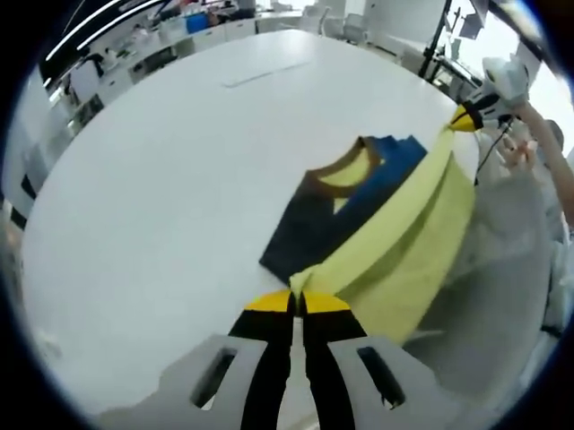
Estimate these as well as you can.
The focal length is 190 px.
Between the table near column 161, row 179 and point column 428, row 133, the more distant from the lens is point column 428, row 133.
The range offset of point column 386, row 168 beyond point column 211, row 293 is 0.08 metres.
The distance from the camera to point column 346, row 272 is 0.13 metres.
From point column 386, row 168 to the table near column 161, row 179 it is 0.36 metres.
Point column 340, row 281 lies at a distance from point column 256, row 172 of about 0.19 metres.
